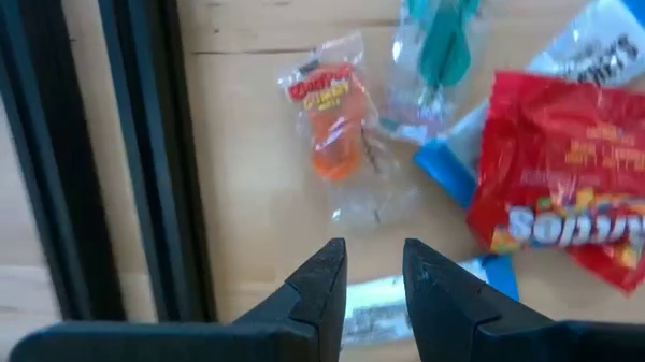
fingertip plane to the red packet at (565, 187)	2.1 cm
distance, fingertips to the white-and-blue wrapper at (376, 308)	5.3 cm
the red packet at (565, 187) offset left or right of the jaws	6.9 cm to the right
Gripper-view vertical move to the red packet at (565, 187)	up
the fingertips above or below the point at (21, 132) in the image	below
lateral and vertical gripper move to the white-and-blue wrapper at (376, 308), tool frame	0.3 cm to the right, then 4.3 cm down
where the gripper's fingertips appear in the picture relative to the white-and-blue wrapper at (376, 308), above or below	above
